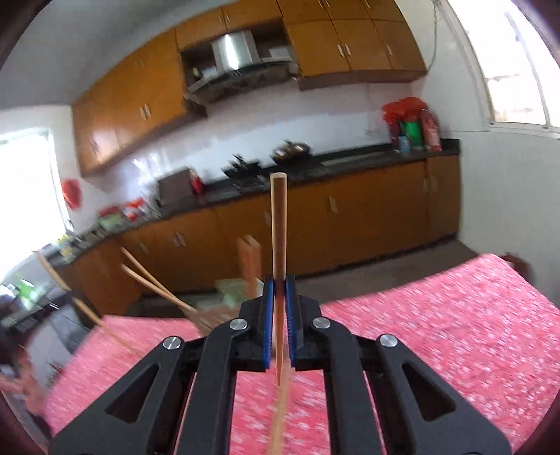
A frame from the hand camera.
How far from the camera would you say the spot at column 384, row 371 is?
A. 9 centimetres
B. 3 centimetres
C. 5 centimetres
-> C
Range to the spot at column 131, row 246?
A. 84 centimetres
B. 162 centimetres
-> B
what is distance of the spot at column 176, row 266 to the camera
A. 165 centimetres
B. 98 centimetres
C. 58 centimetres
-> A
